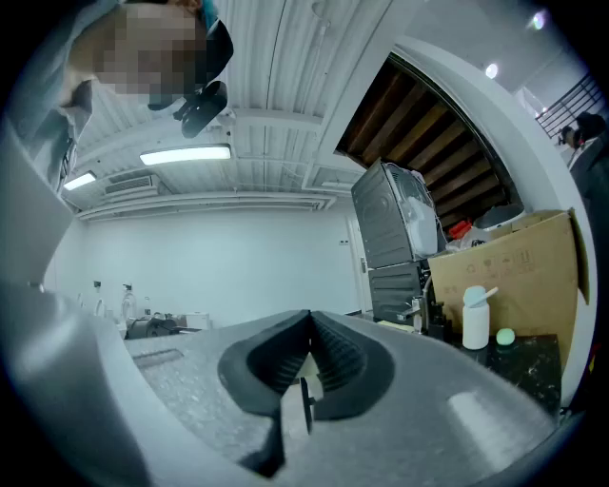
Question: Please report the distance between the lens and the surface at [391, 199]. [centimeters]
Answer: It's roughly 99.4 centimeters from the lens.

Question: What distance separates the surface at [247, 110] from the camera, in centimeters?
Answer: I'd estimate 122.7 centimeters.

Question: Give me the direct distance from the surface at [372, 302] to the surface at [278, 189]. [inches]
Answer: 98.9 inches or so.

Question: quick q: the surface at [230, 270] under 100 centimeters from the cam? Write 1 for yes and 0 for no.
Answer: 0

